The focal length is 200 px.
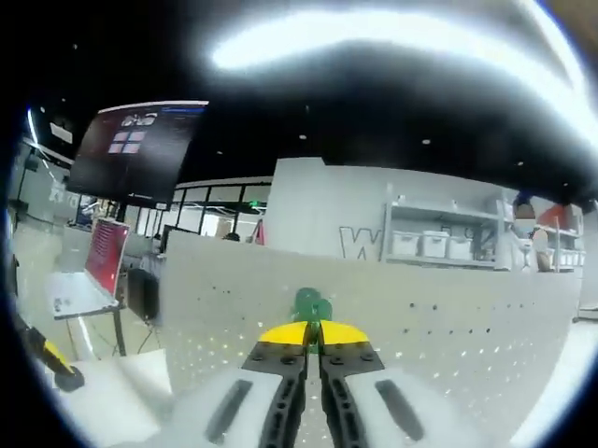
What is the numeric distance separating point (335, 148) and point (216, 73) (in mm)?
1954

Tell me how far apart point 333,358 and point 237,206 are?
4257 mm

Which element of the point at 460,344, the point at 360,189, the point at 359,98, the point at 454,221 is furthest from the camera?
the point at 360,189

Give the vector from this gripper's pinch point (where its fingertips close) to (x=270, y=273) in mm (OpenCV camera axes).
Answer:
(-55, -6, 80)

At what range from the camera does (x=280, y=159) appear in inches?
124.93

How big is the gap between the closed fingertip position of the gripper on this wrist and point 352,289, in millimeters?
59

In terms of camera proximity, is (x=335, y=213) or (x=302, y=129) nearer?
(x=302, y=129)

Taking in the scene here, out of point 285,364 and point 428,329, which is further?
point 428,329

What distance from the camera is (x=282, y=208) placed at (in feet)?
9.687

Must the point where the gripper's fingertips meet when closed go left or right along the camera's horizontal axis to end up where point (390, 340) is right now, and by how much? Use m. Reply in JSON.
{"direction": "right", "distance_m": 0.065}

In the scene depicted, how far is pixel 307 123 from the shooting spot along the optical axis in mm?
2310

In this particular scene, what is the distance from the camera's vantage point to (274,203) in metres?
3.009

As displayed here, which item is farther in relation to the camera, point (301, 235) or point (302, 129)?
point (301, 235)

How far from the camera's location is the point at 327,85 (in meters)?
1.683

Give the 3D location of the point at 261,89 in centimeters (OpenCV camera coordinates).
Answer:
(-57.7, -162.2, 181.7)

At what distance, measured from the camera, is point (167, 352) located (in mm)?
243

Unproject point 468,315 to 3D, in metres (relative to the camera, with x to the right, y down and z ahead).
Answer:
(0.159, 0.087, 0.137)

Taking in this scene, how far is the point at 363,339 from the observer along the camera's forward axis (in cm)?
8.2

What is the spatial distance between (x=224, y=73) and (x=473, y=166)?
3.579 meters

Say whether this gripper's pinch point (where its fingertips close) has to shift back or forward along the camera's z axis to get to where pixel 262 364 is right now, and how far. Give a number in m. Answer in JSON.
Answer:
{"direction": "back", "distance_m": 0.068}

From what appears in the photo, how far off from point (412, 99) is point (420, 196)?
1.385m

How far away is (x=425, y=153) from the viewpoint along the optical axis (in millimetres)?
2279

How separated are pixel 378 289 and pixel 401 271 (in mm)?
28

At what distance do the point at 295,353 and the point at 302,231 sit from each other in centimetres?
274.1

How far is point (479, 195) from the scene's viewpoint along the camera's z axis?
2.181 m

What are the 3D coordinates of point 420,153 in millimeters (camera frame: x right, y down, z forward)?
(1533, -1053, 2306)

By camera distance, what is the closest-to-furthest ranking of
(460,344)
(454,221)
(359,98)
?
(460,344) < (359,98) < (454,221)
